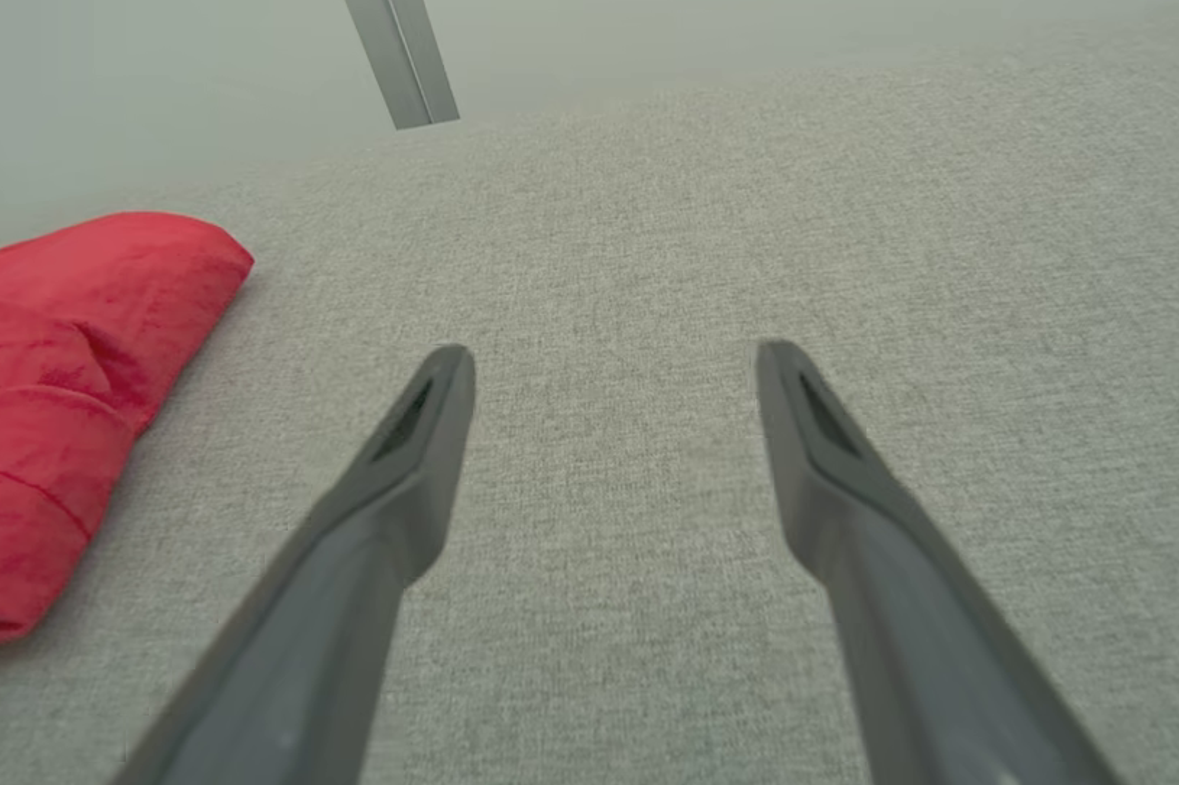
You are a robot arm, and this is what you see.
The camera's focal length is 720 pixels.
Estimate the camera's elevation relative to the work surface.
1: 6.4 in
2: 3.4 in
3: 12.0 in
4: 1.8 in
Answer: 1
